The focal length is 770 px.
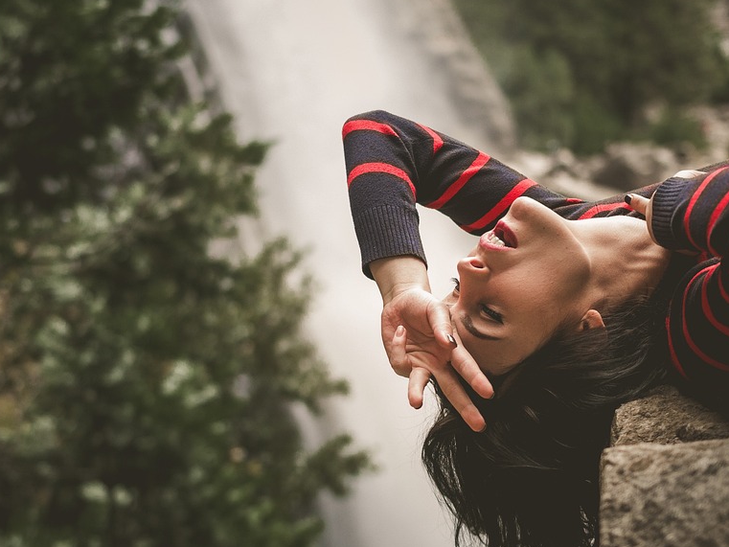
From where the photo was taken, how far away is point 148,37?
508 centimetres

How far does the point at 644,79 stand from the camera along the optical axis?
37.1 metres

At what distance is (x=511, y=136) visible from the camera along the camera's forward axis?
31534 millimetres

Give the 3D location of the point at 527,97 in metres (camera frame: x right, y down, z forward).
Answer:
(6.80, -7.45, 33.74)

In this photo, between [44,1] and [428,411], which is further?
[44,1]

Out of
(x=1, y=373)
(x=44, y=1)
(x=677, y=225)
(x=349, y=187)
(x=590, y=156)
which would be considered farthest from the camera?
(x=590, y=156)

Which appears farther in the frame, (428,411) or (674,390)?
(428,411)

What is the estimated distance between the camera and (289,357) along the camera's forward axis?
458 inches

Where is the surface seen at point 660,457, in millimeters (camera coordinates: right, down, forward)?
(608, 382, 1679)

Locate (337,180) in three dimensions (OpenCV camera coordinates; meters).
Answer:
(-0.78, -2.59, 21.69)

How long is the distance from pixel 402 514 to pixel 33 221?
11.6 m

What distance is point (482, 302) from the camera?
1894 mm

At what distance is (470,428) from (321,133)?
21208 mm

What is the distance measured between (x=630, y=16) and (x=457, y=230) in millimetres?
19852

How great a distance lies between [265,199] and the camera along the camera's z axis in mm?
19401

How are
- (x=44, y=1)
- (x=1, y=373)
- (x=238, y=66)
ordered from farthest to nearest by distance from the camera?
(x=238, y=66) > (x=1, y=373) > (x=44, y=1)

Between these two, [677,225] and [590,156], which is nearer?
[677,225]

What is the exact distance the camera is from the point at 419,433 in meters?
2.34

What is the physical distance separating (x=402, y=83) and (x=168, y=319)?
22380mm

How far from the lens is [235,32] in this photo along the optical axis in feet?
68.9

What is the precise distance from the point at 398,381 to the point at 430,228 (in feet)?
21.1

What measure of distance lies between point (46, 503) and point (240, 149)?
17.5 ft

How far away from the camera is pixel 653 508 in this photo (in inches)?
62.1
